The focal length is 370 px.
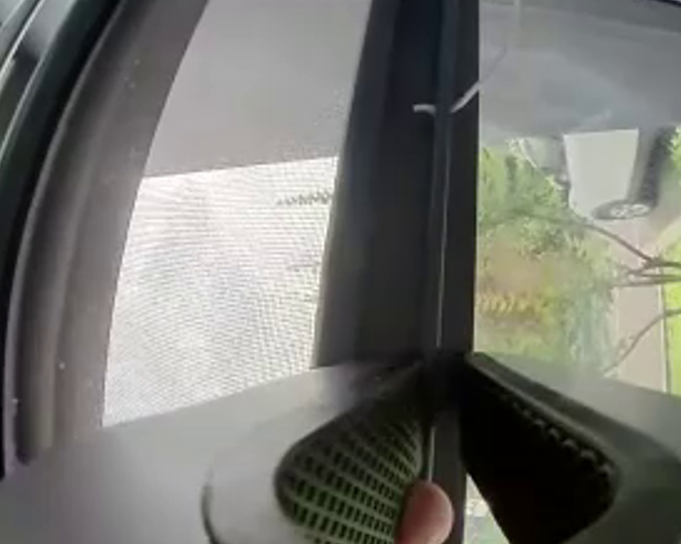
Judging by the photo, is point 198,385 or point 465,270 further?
point 198,385

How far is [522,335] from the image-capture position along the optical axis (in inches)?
12.77

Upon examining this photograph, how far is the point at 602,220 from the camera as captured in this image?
322mm

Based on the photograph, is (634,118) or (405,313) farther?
(634,118)

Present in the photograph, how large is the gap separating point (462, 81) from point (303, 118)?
0.292 meters

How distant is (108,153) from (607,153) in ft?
1.730

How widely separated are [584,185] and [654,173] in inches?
3.82

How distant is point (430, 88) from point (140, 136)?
37.4 cm

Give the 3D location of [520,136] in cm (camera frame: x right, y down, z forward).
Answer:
(18.6, -13.9, 34.5)

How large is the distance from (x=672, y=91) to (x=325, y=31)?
0.456 metres

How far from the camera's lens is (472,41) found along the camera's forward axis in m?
0.116

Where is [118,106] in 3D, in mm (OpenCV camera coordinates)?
(-239, -155, 360)

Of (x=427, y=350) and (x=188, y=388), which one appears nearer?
(x=427, y=350)

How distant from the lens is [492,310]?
1.087ft

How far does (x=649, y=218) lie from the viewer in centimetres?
31.2

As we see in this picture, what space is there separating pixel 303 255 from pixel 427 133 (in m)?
0.251

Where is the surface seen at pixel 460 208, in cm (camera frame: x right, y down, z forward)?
(3.8, -2.0, 11.7)

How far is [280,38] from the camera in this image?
0.400 m

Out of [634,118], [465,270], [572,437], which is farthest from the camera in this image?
[634,118]

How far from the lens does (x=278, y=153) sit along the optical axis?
37.9 centimetres

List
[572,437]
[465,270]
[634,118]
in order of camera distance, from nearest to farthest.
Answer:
[572,437] < [465,270] < [634,118]

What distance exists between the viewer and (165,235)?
0.384 m

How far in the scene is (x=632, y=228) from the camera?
315 millimetres
